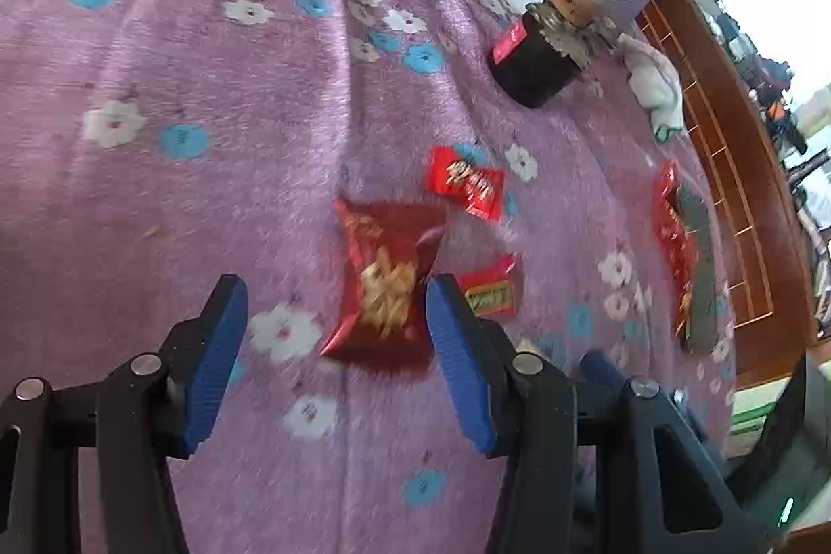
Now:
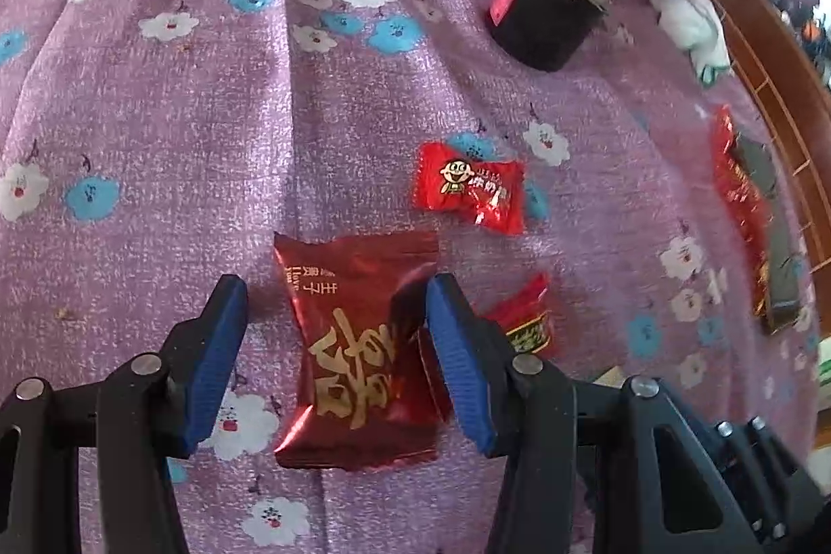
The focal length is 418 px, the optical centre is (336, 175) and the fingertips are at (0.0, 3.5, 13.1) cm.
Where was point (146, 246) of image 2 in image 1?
[229, 186]
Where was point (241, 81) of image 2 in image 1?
[309, 72]
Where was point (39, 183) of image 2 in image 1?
[136, 121]
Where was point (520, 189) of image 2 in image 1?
[501, 191]
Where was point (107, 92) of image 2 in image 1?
[200, 56]
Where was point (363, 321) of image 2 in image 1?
[397, 258]
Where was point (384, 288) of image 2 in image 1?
[411, 239]
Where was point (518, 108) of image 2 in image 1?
[504, 132]
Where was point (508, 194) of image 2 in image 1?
[493, 192]
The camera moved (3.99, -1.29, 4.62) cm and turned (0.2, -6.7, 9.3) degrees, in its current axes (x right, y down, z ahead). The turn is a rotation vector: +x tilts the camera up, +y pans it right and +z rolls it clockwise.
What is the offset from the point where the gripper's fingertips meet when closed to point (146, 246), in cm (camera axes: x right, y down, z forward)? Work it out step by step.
Same point in image 1: (229, 186)
Lens distortion: too large to triangulate
Estimated depth ~ 12.5 cm
Right of the camera ~ -6.2 cm
Down from the camera ~ 2.3 cm
From the fingertips = (right, down, depth) - fingertips = (-6.2, 2.3, 12.5) - (0.0, 3.5, 13.1) = (-6.2, -1.2, -0.6) cm
Would closing now pinch that exact spot? no
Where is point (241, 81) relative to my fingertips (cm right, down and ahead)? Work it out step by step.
Same point in image 1: (309, 72)
Lens distortion: small
With the camera's turn undone = (309, 72) rotated by (-0.2, 6.7, -9.3) degrees = (342, 76)
Disparity in x = 342 - 241 = 101 px
Pixels from centre = 342 - 336 = 6 px
Depth = (focal length * move right - pixels from centre * move ahead) / disparity = (418 * 3.99 - 6 * 4.62) / 101 = (1667.82 - 27.72) / 101 = 1640.1 / 101 = 16.2 cm
Right of the camera ~ -3.8 cm
Down from the camera ~ -3.8 cm
From the fingertips = (right, down, depth) - fingertips = (-3.8, -3.8, 16.2) - (0.0, 3.5, 13.1) = (-3.8, -7.3, 3.1) cm
Would closing now pinch that exact spot? no
